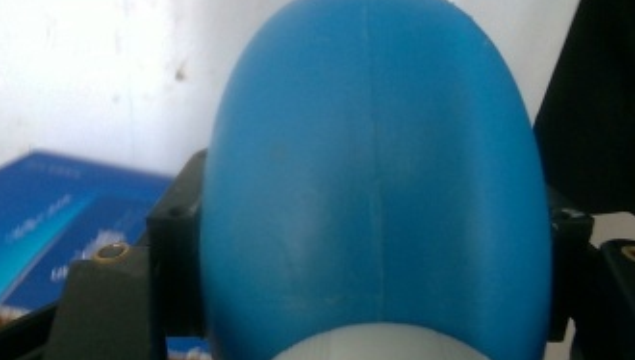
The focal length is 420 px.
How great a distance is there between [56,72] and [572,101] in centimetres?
44.1

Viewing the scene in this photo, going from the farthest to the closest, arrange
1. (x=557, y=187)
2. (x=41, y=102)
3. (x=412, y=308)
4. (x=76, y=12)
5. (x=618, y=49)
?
(x=557, y=187) > (x=618, y=49) > (x=41, y=102) > (x=76, y=12) > (x=412, y=308)

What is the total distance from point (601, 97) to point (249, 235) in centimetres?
41.7

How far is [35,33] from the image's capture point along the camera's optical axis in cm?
29.9

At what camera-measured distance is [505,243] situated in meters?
0.065

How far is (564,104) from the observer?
387mm

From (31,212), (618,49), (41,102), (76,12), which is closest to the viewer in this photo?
(31,212)

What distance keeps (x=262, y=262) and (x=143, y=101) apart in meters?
0.288

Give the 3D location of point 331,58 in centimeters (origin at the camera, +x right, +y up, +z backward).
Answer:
(0.2, 2.1, -7.2)

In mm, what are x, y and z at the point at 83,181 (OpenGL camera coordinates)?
(-177, -1, -311)

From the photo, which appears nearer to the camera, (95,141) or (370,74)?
(370,74)

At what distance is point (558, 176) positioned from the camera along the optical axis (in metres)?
0.412

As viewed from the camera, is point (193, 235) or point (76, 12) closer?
point (193, 235)

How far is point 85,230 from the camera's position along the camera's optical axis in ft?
0.854

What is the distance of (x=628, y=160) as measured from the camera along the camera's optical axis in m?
0.387

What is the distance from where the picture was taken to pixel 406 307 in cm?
6.3

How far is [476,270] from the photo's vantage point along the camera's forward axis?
6.3cm

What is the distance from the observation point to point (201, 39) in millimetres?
290

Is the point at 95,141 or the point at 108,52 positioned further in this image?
the point at 95,141

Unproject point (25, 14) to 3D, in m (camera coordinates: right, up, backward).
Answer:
(-0.214, 0.121, -0.293)

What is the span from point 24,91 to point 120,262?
331mm

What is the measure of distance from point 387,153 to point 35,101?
354mm
